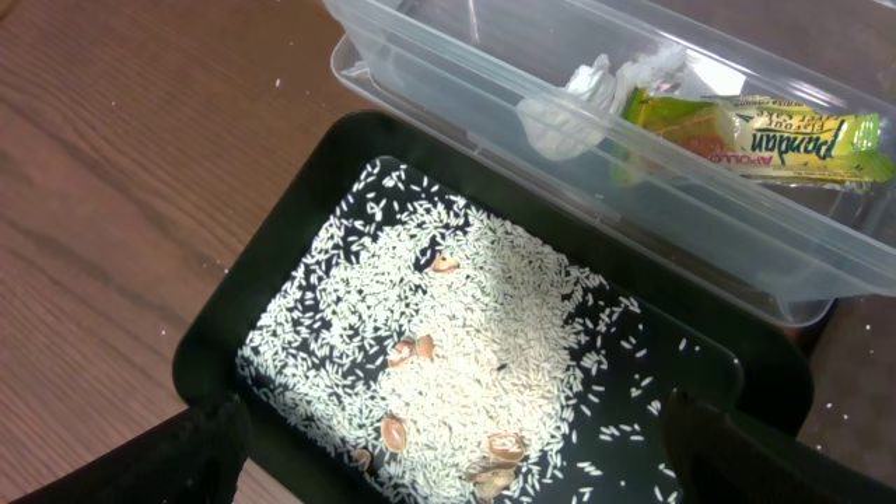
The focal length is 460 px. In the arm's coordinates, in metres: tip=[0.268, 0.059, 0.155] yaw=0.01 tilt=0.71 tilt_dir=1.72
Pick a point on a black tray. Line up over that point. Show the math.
Black tray: pixel (368, 135)
Spot straight below the gripper: (481, 386)
Gap right in the picture ≈ -0.066 m
Gap up in the picture ≈ 0.145 m
Picture right, in the arm's axes = (cos(yaw), sin(yaw)) = (cos(0.01), sin(0.01)) = (1.000, 0.010)
Picture up, in the arm's axes = (-sin(yaw), cos(yaw)) = (-0.010, 1.000)
Move = gap right * picture right + gap up * picture up = -0.066 * (1.000, 0.010) + 0.145 * (-0.010, 1.000) = (-0.067, 0.144) m
New position = tip + move = (0.268, 0.059) + (-0.067, 0.144) = (0.201, 0.203) m
Length of the move = sqrt((-0.067)^2 + 0.144^2) = 0.159 m
Lined up before moving (within 0.02 m)? 0.159 >= 0.02, so no
